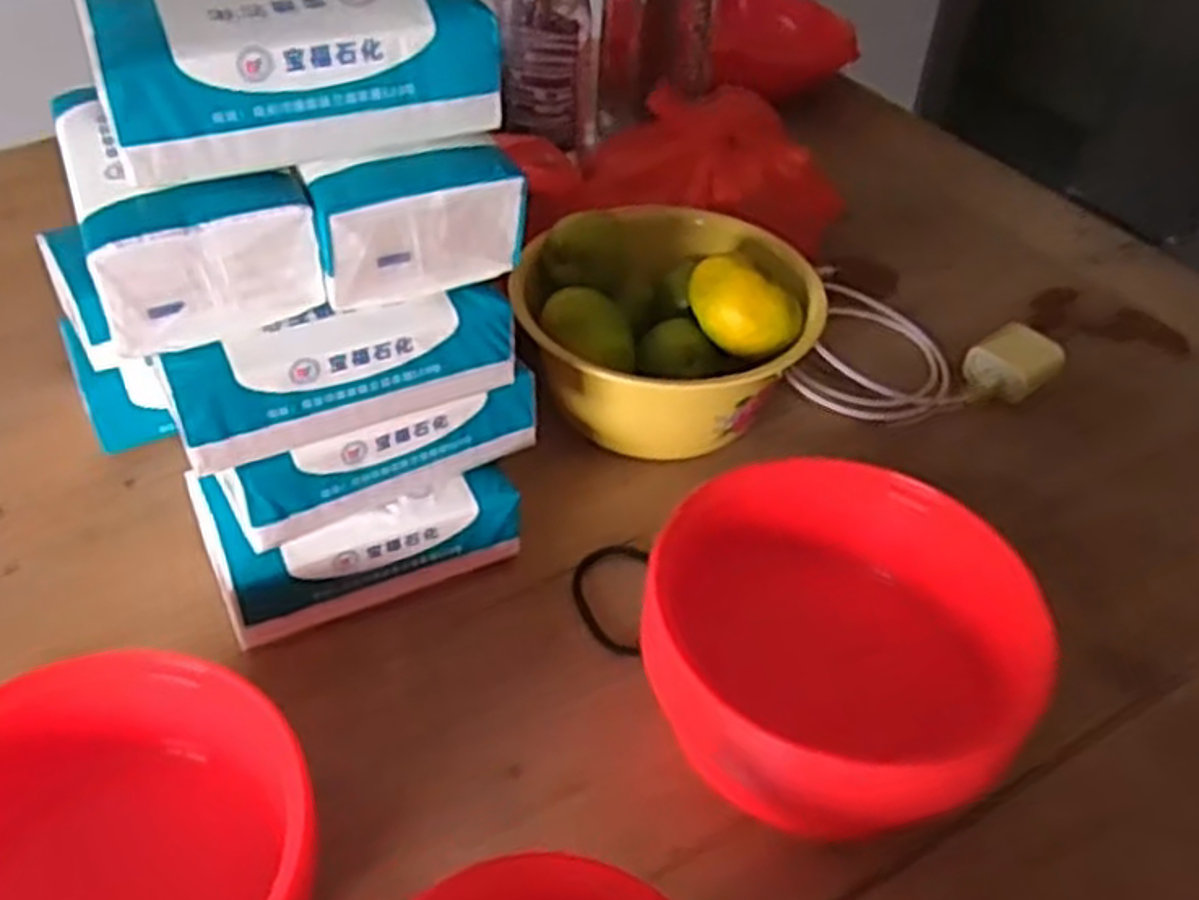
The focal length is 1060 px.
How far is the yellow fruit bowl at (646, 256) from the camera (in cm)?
66.1
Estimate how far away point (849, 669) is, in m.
0.436
